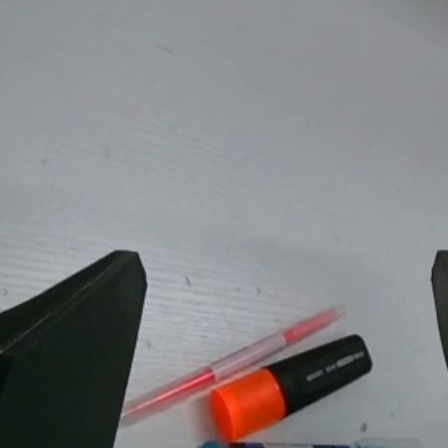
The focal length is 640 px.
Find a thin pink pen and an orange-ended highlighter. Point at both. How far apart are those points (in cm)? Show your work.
Thin pink pen: at (254, 354), depth ≈ 32.5 cm
Orange-ended highlighter: at (247, 404), depth ≈ 29.7 cm
Difference across the image ≈ 1.7 cm
Depth difference = 32.5 - 29.7 = 2.8 cm
Straight-line distance = √(difference across the image² + depth difference²) = √(1.7² + 2.8²) = 3.3 cm
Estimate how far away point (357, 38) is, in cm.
51.3
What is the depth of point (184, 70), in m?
0.385
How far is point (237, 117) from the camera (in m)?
0.396
